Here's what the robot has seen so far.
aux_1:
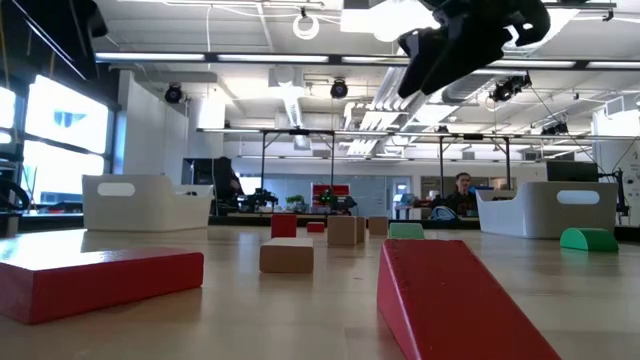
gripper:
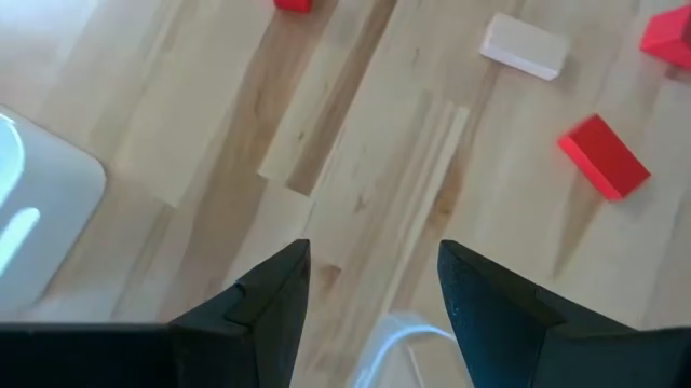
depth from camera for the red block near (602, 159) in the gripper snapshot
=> 255 mm
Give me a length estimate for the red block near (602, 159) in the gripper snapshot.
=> 62 mm
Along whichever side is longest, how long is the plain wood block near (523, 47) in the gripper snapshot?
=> 63 mm
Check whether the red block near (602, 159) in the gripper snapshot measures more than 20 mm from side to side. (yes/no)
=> yes
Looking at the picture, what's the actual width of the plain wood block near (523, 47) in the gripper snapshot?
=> 33 mm
